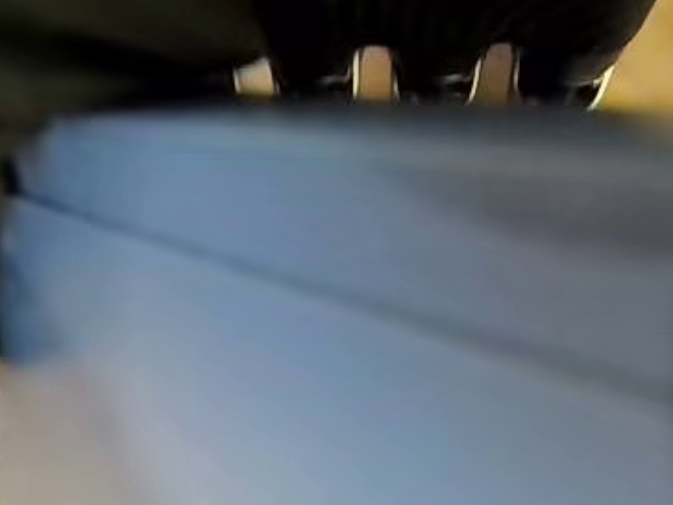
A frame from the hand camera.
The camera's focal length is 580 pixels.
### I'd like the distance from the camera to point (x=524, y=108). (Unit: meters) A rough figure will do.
Approximately 0.08 m.

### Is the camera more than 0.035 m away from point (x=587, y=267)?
Yes.

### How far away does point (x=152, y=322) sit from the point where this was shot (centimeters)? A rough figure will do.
Maybe 13 cm.

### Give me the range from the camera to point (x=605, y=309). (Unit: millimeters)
Its depth is about 69 mm.

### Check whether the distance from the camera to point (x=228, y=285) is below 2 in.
No.

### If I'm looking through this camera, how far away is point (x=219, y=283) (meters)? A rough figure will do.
It's 0.10 m away.

